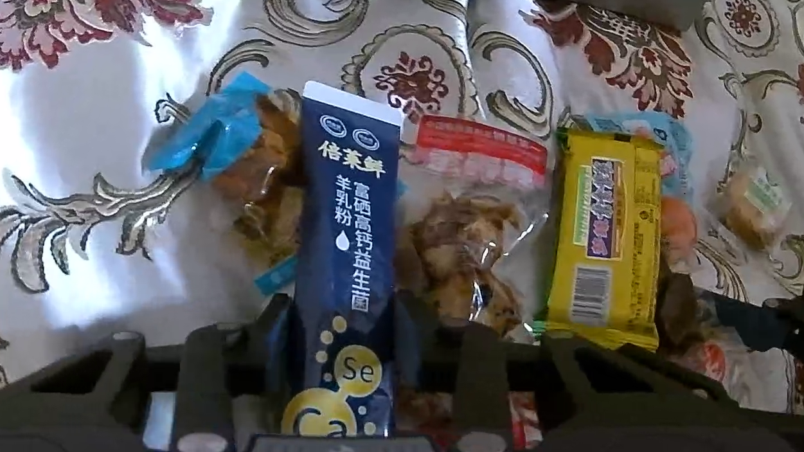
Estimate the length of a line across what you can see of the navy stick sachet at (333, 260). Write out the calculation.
Real span: about 3.1 cm
Edge pixels: (299, 258), (393, 264)
Span in the image = sqrt((393 - 299)^2 + (264 - 258)^2) = 94 px
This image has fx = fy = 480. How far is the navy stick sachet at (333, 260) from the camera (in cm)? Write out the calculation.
Distance = focal length * real span / span in the image = 480 * 3.1 / 94 = 15.8 cm
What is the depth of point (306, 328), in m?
0.132
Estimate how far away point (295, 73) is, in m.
0.224
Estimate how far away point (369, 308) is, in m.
0.140
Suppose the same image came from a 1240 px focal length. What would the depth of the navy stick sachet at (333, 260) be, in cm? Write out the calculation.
Distance = focal length * real span / span in the image = 1240 * 3.1 / 94 = 40.9 cm
